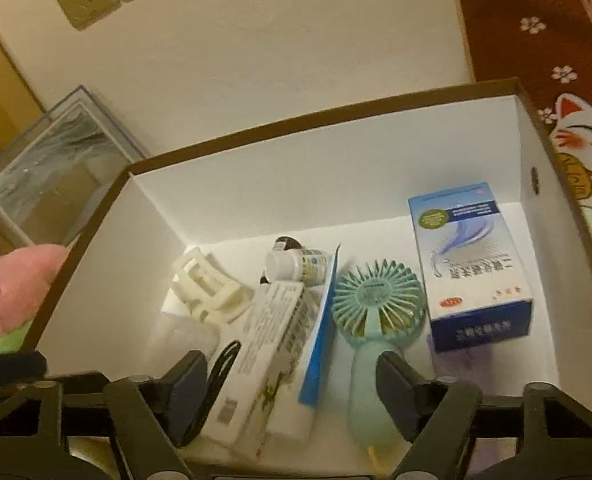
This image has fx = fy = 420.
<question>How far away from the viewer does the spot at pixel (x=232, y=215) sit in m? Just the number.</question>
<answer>0.395</answer>
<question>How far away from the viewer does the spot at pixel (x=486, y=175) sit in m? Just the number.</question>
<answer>0.308</answer>
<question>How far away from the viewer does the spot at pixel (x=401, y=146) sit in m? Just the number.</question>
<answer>0.306</answer>
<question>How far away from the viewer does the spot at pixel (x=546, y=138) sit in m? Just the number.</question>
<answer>0.204</answer>
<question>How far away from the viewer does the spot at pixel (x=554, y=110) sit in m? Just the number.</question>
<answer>0.258</answer>
